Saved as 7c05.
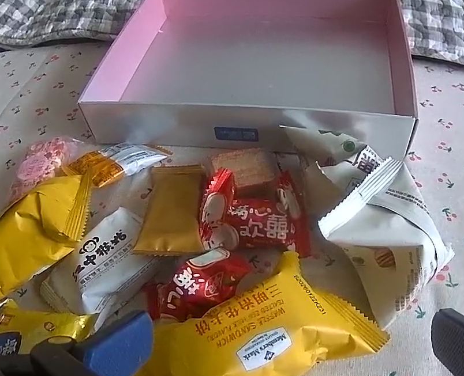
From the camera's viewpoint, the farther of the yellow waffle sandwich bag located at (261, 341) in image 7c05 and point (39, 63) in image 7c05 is point (39, 63) in image 7c05.
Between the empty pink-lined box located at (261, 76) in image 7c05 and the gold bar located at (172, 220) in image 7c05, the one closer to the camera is the gold bar.
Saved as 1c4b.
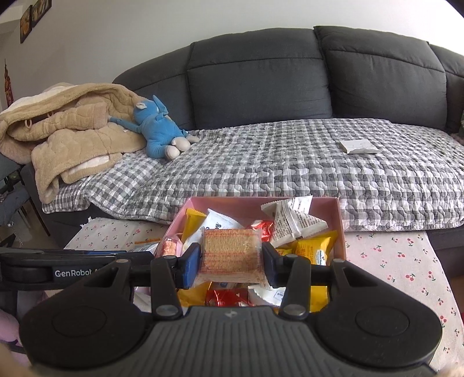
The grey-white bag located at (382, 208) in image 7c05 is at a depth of 20.6 cm.
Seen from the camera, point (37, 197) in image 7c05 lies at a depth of 22.7 cm.
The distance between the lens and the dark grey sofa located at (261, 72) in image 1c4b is 72.4 cm.
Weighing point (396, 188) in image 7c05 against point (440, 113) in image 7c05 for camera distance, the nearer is point (396, 188) in image 7c05.
